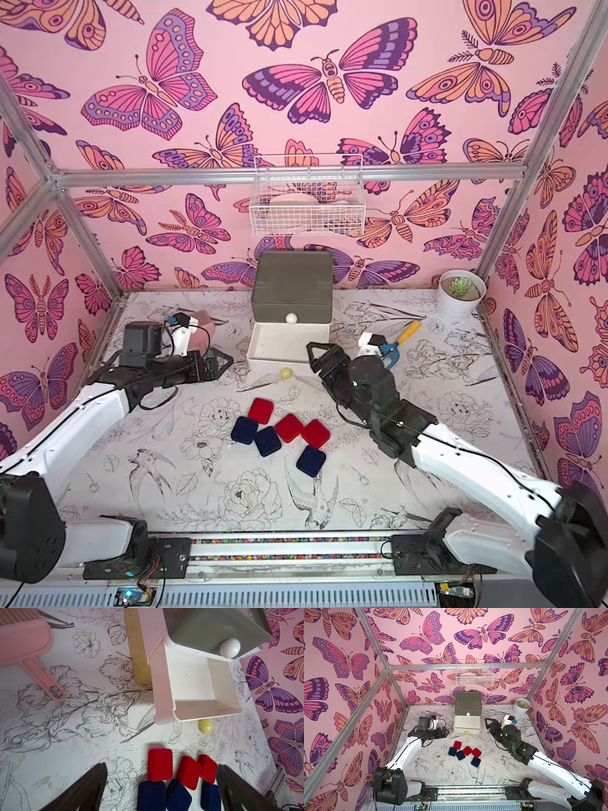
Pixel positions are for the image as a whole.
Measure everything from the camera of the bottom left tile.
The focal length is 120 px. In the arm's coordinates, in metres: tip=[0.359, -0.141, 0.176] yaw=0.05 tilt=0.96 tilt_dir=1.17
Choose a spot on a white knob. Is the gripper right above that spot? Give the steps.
White knob: at (230, 648)
Going straight down, the gripper lands at: (117, 759)
Gap right in the image: about 0.114 m
Gap up in the image: about 0.156 m
Image right, in the arm's axes = (cos(yaw), sin(yaw)) = (cos(0.05), sin(0.05)) = (0.999, 0.050)
Image up, in the arm's axes = (-sin(yaw), cos(yaw)) = (-0.050, 0.999)
Move = gap right * image right + gap up * image up = 0.114 * (0.999, 0.050) + 0.156 * (-0.050, 0.999) = (0.106, 0.162) m
New position = tip + move = (0.359, -0.141) + (0.106, 0.162) = (0.465, 0.021) m
Length of the move = sqrt(0.106^2 + 0.162^2) = 0.194 m
Lined up (within 0.02 m)? 0.194 >= 0.02, so no
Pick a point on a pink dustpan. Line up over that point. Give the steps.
Pink dustpan: at (23, 637)
Going straight down, the gripper lands at: (117, 759)
Gap right in the image: about -0.173 m
Gap up in the image: about 0.178 m
Image right, in the arm's axes = (cos(yaw), sin(yaw)) = (cos(0.05), sin(0.05)) = (0.999, 0.050)
Image up, in the arm's axes = (-sin(yaw), cos(yaw)) = (-0.050, 0.999)
Move = gap right * image right + gap up * image up = -0.173 * (0.999, 0.050) + 0.178 * (-0.050, 0.999) = (-0.182, 0.169) m
New position = tip + move = (0.359, -0.141) + (-0.182, 0.169) = (0.177, 0.028) m
Length of the move = sqrt((-0.182)^2 + 0.169^2) = 0.248 m
Lined up already (within 0.02 m)? 0.248 >= 0.02, so no
